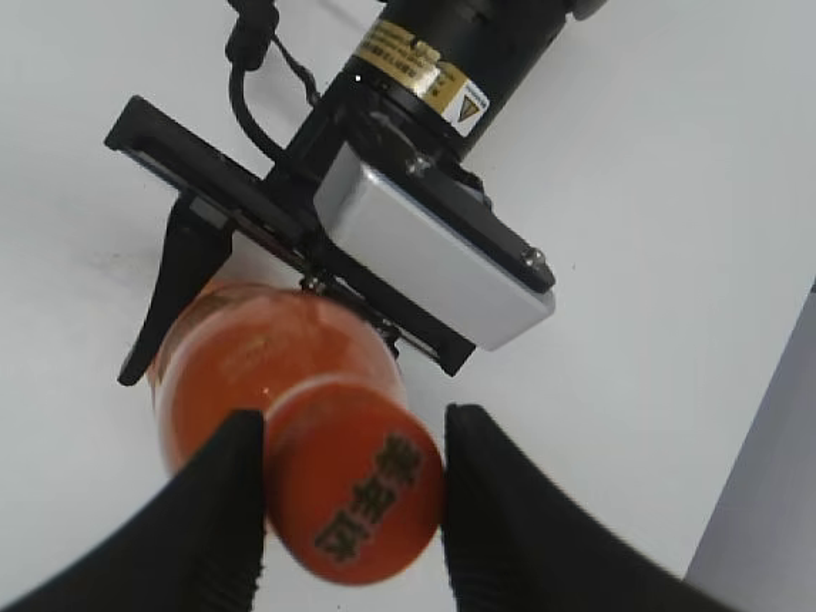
Distance between end-effector fingertips and the cap at (359, 500)? A rough figure will do. Tell me briefly.
Answer: Around 1 cm, I'd say.
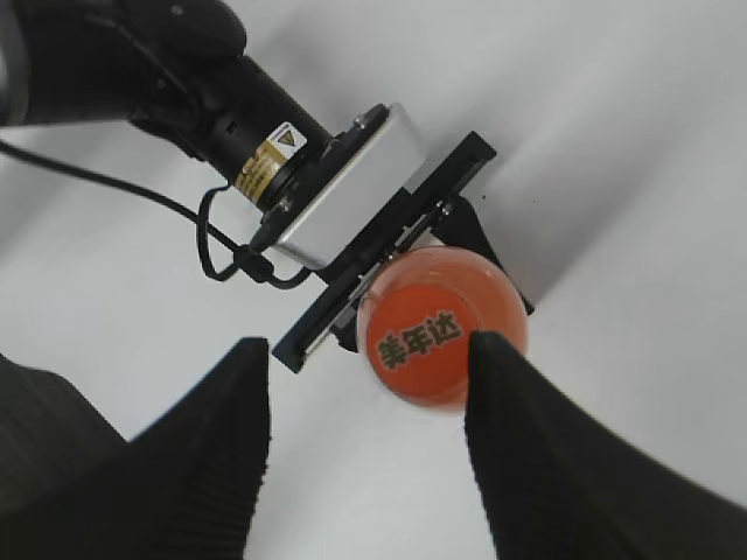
Distance between end-effector fingertips and the orange cap at (414, 338)? A rough figure will do. Tell me briefly.
Answer: Around 5 cm, I'd say.
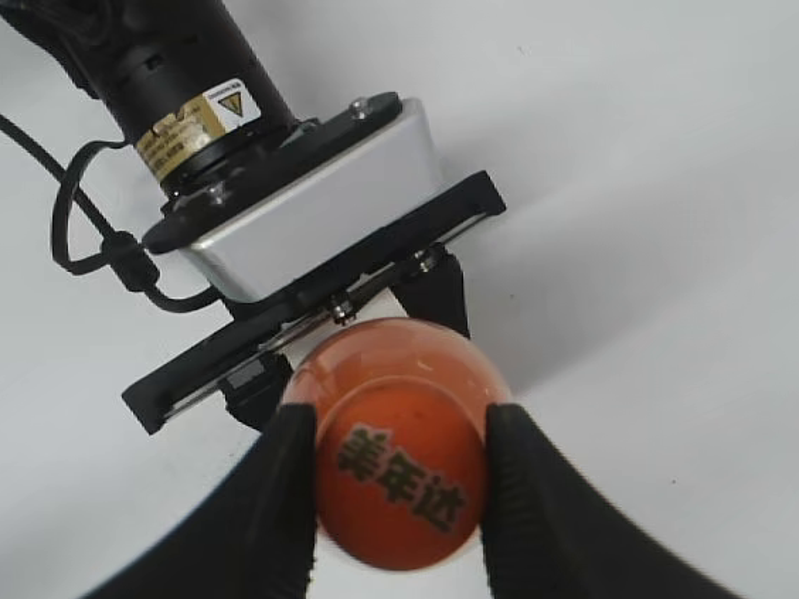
Distance between end-effector fingertips and the orange cap at (400, 477)? A rough figure will do. Tell me briefly.
Answer: Around 1 cm, I'd say.
